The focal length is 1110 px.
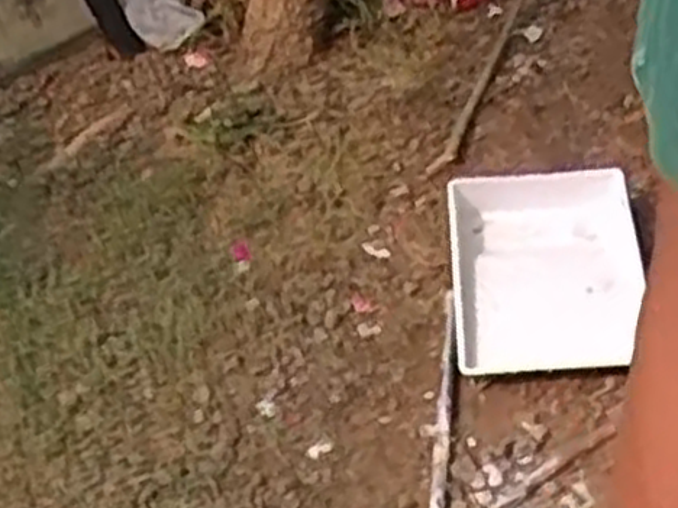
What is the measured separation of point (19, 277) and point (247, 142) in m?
0.46

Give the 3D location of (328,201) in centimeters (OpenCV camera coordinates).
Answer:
(-1.8, -9.0, 192.9)

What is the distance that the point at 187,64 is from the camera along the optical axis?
2261 mm

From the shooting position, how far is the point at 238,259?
6.231ft

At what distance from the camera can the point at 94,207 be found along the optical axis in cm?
205.8

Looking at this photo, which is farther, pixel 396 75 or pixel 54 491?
pixel 396 75

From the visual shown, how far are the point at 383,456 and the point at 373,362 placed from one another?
175 mm

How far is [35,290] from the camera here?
75.16 inches

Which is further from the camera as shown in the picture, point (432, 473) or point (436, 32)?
point (436, 32)

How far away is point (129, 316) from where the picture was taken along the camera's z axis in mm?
1848

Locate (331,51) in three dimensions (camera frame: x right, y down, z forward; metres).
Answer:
(-0.015, -0.398, 2.181)

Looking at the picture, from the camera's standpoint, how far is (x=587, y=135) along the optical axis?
6.271 ft

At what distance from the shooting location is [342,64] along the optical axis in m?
2.15

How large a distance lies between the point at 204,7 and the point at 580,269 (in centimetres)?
106.7

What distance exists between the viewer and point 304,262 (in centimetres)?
185.7

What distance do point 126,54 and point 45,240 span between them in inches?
22.51

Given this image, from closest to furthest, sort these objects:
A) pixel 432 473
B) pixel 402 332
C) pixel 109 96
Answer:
pixel 432 473
pixel 402 332
pixel 109 96

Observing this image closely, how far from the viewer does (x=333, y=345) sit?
1.72m

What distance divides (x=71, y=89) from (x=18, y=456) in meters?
0.92

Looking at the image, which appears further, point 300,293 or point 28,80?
point 28,80

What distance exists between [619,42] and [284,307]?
32.95 inches

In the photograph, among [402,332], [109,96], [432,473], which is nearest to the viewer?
[432,473]

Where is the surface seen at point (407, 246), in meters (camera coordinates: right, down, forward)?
(0.113, -0.012, 1.819)
